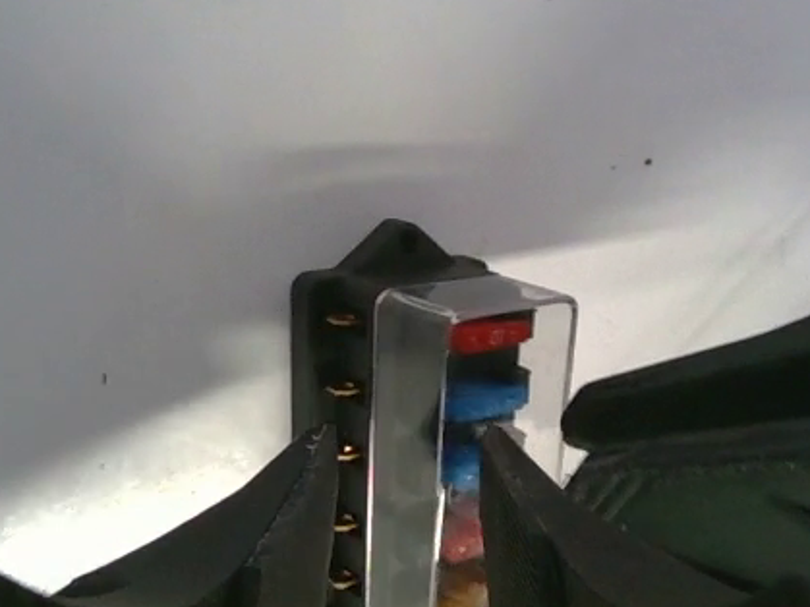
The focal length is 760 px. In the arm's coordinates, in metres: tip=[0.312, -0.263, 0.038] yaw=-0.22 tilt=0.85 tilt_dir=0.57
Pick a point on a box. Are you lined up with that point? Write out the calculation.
Box: at (426, 497)
Spot straight below the gripper: (327, 410)
Error right in the image ≈ 0.011 m
Error up in the image ≈ -0.016 m
Image right, in the arm's axes = (cos(yaw), sin(yaw)) = (cos(-0.22), sin(-0.22)) = (0.976, -0.218)
Image up, in the arm's axes = (-sin(yaw), cos(yaw)) = (0.218, 0.976)
Move = error right * image right + error up * image up = 0.011 * (0.976, -0.218) + (-0.016) * (0.218, 0.976) = (0.007, -0.018) m
Goal = tip + move = (0.312, -0.263) + (0.007, -0.018) = (0.319, -0.281) m
Length of the move = sqrt(0.007^2 + (-0.018)^2) = 0.019 m
Lined up (within 0.02 m)? 0.019 < 0.02, so yes
